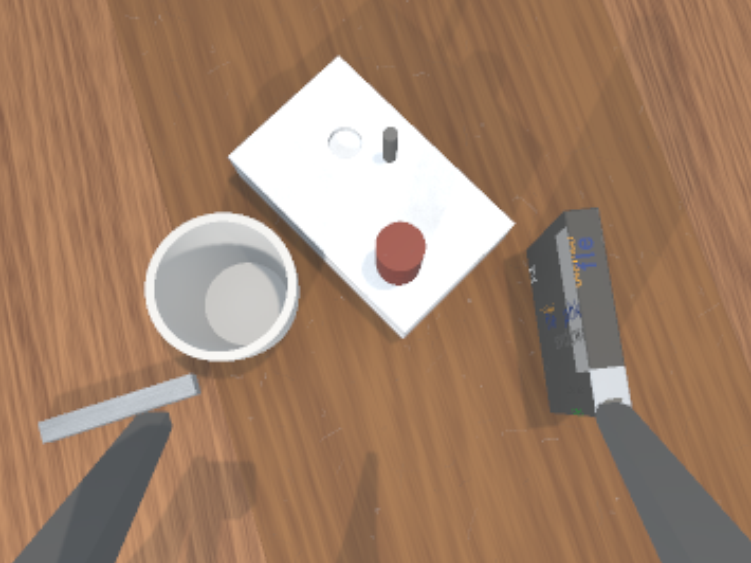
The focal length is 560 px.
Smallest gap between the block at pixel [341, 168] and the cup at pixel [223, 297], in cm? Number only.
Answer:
1.6
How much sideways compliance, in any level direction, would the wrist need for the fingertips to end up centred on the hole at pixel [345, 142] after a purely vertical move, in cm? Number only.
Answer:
14.8
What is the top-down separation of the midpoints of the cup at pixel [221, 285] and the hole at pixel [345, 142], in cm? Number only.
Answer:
10.6
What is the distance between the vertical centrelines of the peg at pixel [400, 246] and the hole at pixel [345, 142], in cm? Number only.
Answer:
7.6
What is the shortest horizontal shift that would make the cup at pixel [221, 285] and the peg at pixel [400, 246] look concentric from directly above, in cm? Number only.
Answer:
9.1
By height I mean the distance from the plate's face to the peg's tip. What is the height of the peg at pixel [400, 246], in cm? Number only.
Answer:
3.5
